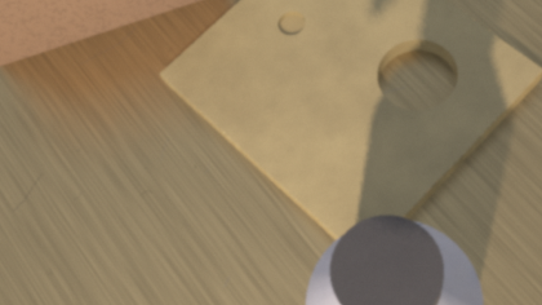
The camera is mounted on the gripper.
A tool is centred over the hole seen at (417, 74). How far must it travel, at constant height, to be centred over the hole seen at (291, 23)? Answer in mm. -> 79
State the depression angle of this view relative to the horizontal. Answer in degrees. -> 65
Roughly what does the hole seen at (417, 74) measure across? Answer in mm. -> 43
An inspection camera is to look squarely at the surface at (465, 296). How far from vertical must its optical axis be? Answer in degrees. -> 64
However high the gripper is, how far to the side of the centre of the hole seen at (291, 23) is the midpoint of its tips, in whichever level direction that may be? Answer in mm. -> 212
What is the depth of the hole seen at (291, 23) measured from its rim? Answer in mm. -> 4
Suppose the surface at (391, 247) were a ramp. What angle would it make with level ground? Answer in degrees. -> 0
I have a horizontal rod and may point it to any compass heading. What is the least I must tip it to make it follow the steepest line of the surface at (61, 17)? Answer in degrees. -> 90
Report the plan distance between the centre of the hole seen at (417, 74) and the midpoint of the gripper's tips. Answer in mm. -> 170
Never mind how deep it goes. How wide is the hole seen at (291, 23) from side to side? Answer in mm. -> 16
